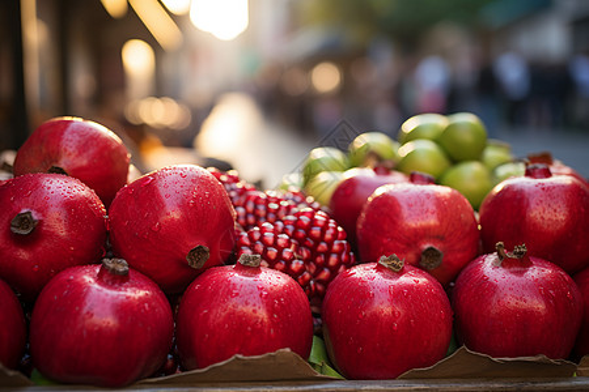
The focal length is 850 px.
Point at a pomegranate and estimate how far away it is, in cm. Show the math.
Pixel: (101, 326)
Edge pixels: (30, 335), (172, 316)
Apparent span = sqrt((172 - 30)^2 + (335 - 316)^2) = 143 px
Actual span ≈ 8.3 cm
Distance from the camera = focal length * actual span / apparent span = 850 * 8.3 / 143 = 49.3 cm
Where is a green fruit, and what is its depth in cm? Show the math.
Pixel: (423, 158)
Edge pixels: (399, 154), (450, 163)
Apparent span = sqrt((450 - 399)^2 + (163 - 154)^2) = 52 px
Actual span ≈ 4.9 cm
Distance from the camera = focal length * actual span / apparent span = 850 * 4.9 / 52 = 80.1 cm
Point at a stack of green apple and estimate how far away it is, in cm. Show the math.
Pixel: (415, 152)
Edge pixels: (284, 178), (509, 149)
Apparent span = sqrt((509 - 284)^2 + (178 - 149)^2) = 227 px
Actual span ≈ 22.1 cm
Distance from the camera = focal length * actual span / apparent span = 850 * 22.1 / 227 = 82.8 cm
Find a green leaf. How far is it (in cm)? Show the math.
Pixel: (321, 359)
Edge pixels: (313, 336), (333, 376)
Apparent span = sqrt((333 - 313)^2 + (376 - 336)^2) = 45 px
Actual span ≈ 3.0 cm
Distance from the camera = focal length * actual span / apparent span = 850 * 3.0 / 45 = 56.7 cm
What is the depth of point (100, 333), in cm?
49.0
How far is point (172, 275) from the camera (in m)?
0.548
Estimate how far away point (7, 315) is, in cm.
50.2
